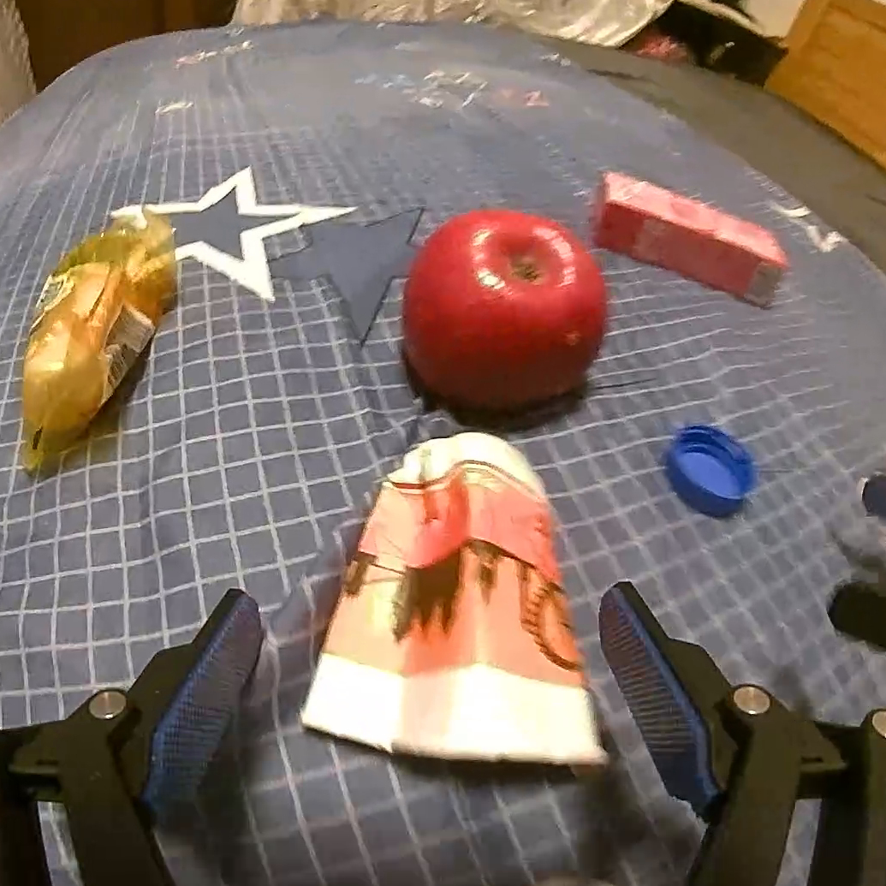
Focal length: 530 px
Would the red apple at (502,318) go between two walls 7 inches apart?
(A) No
(B) Yes
(B) Yes
Depth reading at the yellow snack wrapper at (96,338)?
(A) 10 inches
(B) 18 inches
(C) 6 inches
(D) 31 inches
(C) 6 inches
Which one's further back, the red apple at (502,318) or the crushed red-and-white paper cup at (461,608)?
(A) the red apple
(B) the crushed red-and-white paper cup
(A) the red apple
